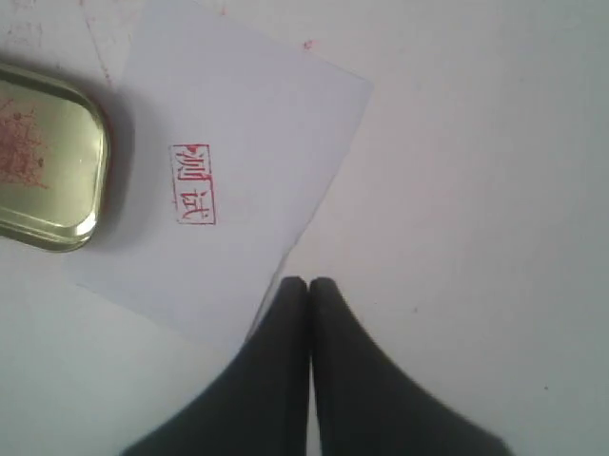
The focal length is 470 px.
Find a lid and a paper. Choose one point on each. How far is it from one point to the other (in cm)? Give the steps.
Lid: pixel (48, 161), depth: about 23.4 cm
Paper: pixel (238, 171), depth: about 22.2 cm
Gap across the image: about 9.5 cm
Depth gap = 23.4 - 22.2 = 1.2 cm
Total distance = sqrt(gap across the image^2 + depth gap^2) = sqrt(9.5^2 + 1.2^2) = 9.6 cm
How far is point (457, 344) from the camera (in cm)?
22.4
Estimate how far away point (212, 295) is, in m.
0.238
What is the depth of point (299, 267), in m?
0.228
